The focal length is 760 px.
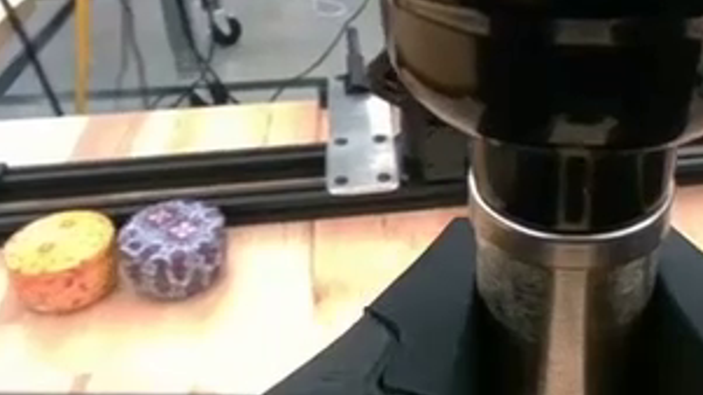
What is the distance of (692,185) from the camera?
43.0 centimetres

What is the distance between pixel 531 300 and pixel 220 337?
12.53 inches

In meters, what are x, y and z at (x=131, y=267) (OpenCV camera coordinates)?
(-0.103, 0.032, 0.393)

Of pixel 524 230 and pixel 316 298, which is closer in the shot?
pixel 524 230

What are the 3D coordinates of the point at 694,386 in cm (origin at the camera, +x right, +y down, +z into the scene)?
(3.0, 1.7, 6.5)

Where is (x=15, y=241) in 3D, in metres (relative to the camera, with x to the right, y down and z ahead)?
(-0.161, 0.020, 0.403)

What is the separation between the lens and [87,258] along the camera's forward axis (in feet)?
1.28

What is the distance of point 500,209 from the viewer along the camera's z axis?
0.07 meters

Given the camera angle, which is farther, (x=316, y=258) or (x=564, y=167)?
(x=316, y=258)

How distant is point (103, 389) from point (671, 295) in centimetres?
33.0

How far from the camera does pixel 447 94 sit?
0.07 m

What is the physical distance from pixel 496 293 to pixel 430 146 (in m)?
0.35

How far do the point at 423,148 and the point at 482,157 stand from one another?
0.36 meters

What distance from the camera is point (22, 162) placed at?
482mm

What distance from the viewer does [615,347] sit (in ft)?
0.25

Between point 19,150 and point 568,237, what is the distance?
476 millimetres

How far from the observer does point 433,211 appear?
0.43m

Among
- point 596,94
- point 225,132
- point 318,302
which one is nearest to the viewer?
point 596,94

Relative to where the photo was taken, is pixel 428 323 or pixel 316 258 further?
pixel 316 258

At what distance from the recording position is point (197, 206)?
41.2 cm

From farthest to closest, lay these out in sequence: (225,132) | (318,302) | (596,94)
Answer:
(225,132), (318,302), (596,94)

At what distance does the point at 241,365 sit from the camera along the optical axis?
0.37m
